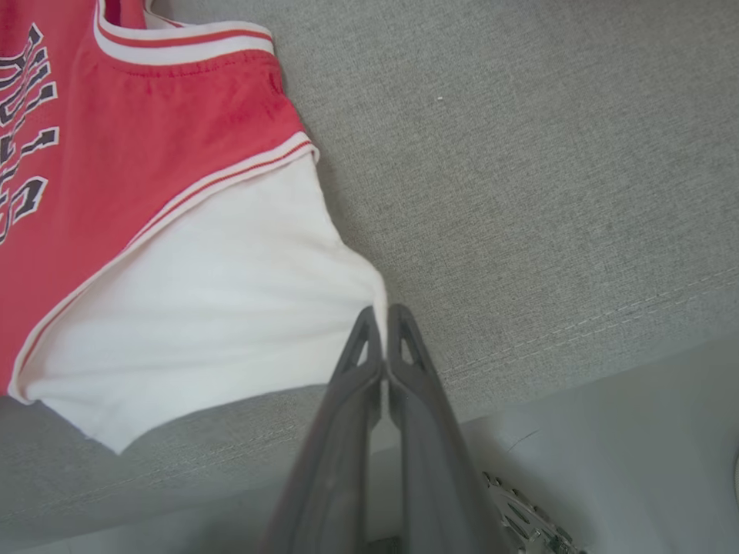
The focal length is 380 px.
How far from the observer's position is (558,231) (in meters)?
0.175

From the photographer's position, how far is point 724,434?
0.380 meters

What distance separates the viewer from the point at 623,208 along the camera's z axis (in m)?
0.169

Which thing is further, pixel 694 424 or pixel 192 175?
pixel 694 424

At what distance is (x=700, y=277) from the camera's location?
16.3cm

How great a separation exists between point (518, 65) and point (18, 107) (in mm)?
291

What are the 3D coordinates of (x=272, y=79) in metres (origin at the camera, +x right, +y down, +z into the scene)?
(-0.049, -0.102, 0.206)

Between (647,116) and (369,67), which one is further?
(369,67)

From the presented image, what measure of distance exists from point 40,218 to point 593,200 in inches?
11.33

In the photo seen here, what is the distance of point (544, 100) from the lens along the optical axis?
0.180 meters

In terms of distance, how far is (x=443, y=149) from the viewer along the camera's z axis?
0.614ft

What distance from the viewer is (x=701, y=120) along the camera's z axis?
164 millimetres

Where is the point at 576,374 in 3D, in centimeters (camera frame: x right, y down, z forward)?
(10.4, 4.9, 18.0)

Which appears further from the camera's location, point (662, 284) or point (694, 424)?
point (694, 424)

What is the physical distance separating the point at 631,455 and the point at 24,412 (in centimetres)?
58.1

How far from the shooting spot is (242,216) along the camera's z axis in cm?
19.3

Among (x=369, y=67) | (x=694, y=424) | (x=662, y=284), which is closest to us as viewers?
(x=662, y=284)

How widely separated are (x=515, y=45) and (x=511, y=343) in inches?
5.75

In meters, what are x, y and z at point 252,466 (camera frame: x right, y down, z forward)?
(-0.066, 0.108, 0.212)

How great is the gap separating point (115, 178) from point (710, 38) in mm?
303

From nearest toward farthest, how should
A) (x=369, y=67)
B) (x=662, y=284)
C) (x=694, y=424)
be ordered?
(x=662, y=284) < (x=369, y=67) < (x=694, y=424)

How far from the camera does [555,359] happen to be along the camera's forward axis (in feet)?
0.587

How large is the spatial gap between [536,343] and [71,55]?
1.010 ft
